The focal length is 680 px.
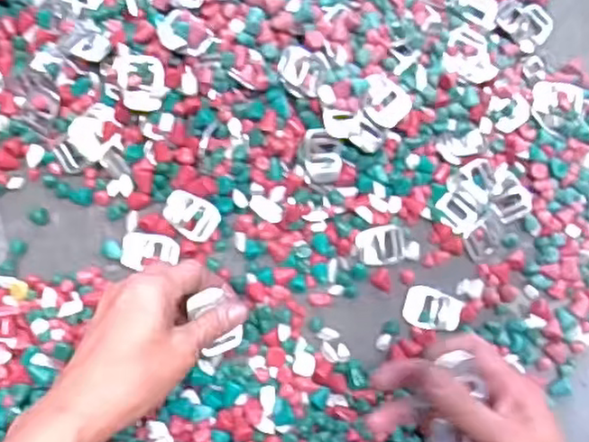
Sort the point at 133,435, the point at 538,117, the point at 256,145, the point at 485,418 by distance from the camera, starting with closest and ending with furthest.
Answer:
the point at 485,418, the point at 133,435, the point at 256,145, the point at 538,117

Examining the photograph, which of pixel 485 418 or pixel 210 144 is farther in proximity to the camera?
pixel 210 144

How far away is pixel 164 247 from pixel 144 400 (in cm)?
17.4

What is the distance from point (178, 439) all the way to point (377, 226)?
20.6cm

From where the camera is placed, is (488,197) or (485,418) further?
(488,197)

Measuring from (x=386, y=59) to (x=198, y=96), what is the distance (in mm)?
143

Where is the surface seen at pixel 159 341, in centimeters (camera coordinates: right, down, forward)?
(-7.1, 6.4, 35.9)

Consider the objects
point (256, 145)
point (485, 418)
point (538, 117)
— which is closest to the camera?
point (485, 418)

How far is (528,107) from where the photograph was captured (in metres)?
0.536

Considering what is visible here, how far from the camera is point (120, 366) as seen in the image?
1.119ft

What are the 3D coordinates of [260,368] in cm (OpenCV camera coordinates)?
(-2.4, 10.4, 48.2)

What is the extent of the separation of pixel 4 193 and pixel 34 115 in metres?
0.062

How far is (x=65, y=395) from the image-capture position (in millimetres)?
331

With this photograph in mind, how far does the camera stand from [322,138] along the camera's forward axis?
19.29 inches

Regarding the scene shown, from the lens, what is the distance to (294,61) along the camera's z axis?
48.3cm

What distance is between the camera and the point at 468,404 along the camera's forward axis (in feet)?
1.142

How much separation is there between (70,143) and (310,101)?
7.05 inches

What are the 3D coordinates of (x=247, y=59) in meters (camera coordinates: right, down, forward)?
(-0.033, -0.113, 0.477)

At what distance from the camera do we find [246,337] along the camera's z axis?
486 millimetres

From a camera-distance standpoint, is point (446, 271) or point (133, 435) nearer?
point (133, 435)

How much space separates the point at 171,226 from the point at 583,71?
0.352 m

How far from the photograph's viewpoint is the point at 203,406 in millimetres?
455

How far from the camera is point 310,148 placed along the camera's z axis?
0.489 meters
